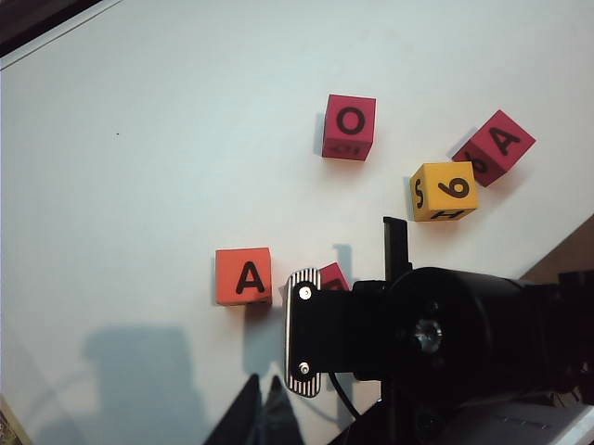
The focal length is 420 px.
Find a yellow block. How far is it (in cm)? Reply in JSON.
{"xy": [444, 195], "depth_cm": 42.5}
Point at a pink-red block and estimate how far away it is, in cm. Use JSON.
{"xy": [332, 278], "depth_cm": 42.8}
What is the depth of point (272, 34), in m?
0.52
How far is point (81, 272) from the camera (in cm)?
44.8
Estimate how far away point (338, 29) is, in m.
0.53
